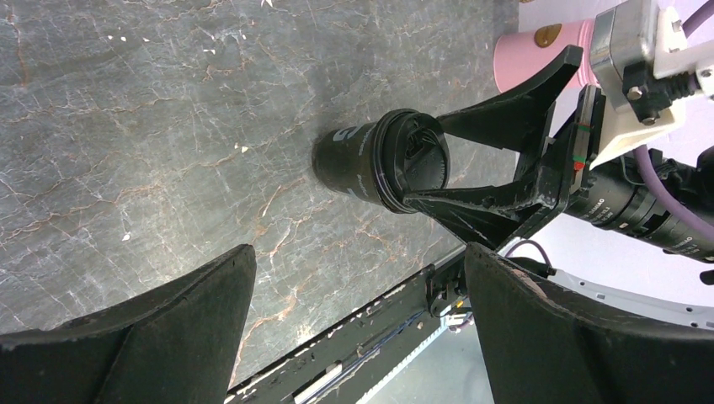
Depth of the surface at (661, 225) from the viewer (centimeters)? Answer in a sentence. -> Measured from the camera, the surface at (661, 225) is 22.7 centimeters away.
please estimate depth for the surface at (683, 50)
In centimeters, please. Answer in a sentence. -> From where the picture was taken, the surface at (683, 50) is about 15.3 centimeters away.
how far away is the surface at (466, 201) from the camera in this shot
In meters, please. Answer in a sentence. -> From the lens, the surface at (466, 201) is about 0.245 meters away.
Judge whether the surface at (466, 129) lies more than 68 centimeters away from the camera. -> no
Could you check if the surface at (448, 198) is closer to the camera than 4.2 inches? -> no
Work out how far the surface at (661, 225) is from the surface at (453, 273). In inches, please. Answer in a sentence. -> From the surface at (661, 225) to the surface at (453, 273) it is 15.2 inches.
